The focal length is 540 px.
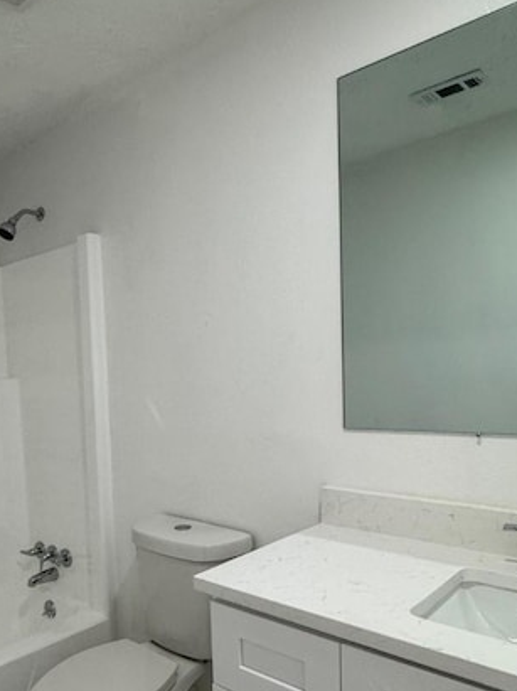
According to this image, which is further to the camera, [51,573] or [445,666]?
[51,573]

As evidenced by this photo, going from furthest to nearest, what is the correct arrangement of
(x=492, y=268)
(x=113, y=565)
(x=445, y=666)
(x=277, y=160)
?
1. (x=113, y=565)
2. (x=277, y=160)
3. (x=492, y=268)
4. (x=445, y=666)

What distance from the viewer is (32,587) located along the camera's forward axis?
2.10 meters

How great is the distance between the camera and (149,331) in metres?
1.90

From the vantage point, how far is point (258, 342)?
1653 mm

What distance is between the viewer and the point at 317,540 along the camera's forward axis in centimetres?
133

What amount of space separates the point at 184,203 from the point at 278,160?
1.15 ft

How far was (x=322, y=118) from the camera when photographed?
1.58 metres

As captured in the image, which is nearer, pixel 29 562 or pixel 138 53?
pixel 138 53

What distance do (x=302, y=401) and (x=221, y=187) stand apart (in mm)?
703

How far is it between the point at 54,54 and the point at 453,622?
191cm

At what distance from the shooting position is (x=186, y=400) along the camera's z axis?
1804 millimetres

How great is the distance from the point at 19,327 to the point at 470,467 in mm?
1891

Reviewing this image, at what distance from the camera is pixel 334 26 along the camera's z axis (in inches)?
61.8

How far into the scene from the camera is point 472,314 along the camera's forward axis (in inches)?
54.1

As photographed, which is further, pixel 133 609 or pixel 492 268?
pixel 133 609

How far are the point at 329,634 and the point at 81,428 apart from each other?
144cm

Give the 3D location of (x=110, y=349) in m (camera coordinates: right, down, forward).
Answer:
(-0.58, 0.03, 2.03)

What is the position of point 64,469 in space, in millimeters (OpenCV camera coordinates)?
(-829, 534, 2139)

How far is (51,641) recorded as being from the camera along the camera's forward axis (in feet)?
5.64

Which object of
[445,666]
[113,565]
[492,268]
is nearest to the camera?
[445,666]

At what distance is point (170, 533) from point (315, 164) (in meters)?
1.14

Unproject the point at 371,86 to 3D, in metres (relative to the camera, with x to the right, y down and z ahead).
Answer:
(0.25, -0.61, 1.52)
